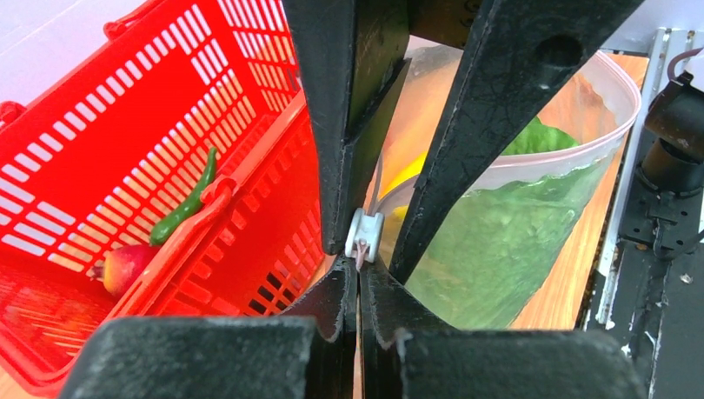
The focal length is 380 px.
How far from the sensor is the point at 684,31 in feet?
1.895

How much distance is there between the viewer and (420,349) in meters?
0.034

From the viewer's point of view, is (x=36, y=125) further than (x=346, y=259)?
Yes

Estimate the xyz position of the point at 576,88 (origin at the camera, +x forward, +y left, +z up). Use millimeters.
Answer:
(154, -94, 47)

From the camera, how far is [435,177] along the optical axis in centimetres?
8.8

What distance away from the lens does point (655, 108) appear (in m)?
0.364

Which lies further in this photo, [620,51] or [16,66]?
[620,51]

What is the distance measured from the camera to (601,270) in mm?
401

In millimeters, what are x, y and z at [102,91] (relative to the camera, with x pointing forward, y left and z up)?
(457, 298, 129)

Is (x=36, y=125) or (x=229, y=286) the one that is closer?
(x=229, y=286)

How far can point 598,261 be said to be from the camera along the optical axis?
0.410 meters

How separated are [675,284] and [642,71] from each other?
0.346 metres

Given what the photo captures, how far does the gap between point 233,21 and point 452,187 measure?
1.818 feet

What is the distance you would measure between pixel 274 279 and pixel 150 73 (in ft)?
1.063

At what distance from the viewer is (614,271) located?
39.7cm

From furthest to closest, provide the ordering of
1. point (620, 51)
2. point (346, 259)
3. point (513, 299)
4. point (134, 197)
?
point (620, 51), point (134, 197), point (513, 299), point (346, 259)

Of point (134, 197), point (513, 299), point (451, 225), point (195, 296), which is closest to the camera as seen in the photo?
point (451, 225)

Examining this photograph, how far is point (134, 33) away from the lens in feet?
1.527

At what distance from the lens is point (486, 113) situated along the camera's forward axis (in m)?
0.074

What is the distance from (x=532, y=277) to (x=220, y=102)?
21.36 inches

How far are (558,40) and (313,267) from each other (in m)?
0.419

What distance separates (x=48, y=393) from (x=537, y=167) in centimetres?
26.6

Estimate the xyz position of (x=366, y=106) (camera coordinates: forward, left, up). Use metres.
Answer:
(0.097, -0.004, 0.024)
